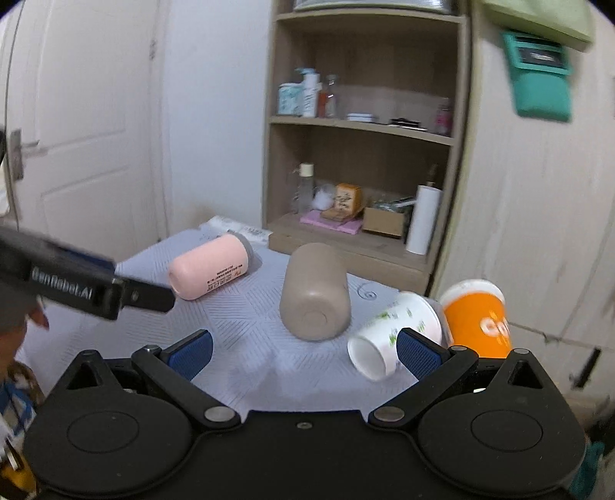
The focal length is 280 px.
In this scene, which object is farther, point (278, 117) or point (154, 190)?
point (154, 190)

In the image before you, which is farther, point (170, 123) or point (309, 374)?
point (170, 123)

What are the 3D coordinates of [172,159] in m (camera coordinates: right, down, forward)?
(-0.677, -0.559, 1.305)

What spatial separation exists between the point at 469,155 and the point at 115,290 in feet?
1.898

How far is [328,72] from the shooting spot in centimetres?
77.3

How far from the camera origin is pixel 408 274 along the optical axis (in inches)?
25.55

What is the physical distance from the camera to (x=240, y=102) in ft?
3.359

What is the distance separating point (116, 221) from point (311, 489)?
145.6 cm

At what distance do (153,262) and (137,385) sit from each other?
0.400 m

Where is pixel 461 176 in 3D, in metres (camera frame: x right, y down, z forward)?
(0.324, -0.185, 0.504)

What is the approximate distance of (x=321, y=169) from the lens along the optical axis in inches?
37.11

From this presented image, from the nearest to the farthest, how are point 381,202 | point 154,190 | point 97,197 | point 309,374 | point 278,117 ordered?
1. point 309,374
2. point 278,117
3. point 381,202
4. point 97,197
5. point 154,190

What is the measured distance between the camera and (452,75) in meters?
0.614

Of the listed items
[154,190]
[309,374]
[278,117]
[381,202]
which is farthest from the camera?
[154,190]

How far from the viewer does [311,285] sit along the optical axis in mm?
280

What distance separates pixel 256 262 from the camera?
1.457 feet

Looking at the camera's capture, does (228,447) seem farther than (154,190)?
No

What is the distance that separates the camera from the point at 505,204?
452 millimetres

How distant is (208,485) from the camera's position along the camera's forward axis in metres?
0.036

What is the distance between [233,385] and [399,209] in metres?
0.707

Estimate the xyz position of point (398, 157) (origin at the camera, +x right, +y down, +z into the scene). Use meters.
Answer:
(0.295, -0.339, 0.814)

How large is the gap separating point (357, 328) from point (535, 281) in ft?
1.529

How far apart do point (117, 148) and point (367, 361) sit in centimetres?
135.3
